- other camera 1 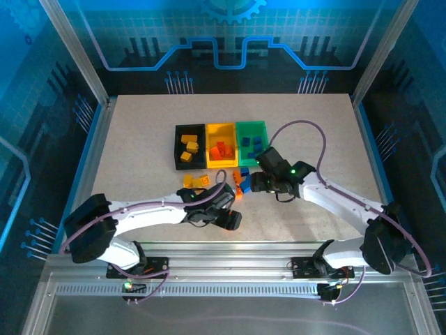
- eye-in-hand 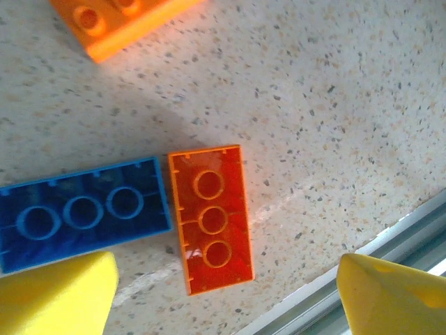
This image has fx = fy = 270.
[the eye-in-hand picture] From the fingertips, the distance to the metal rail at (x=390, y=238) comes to one hundred thirty-six millimetres.
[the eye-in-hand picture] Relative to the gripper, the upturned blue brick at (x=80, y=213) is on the left.
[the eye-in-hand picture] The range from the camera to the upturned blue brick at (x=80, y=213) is one hundred thirteen millimetres.
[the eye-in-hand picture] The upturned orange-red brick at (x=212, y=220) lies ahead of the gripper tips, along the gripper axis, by thirty-three millimetres.
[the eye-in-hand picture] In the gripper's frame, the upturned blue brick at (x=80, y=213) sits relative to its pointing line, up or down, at four millimetres up.
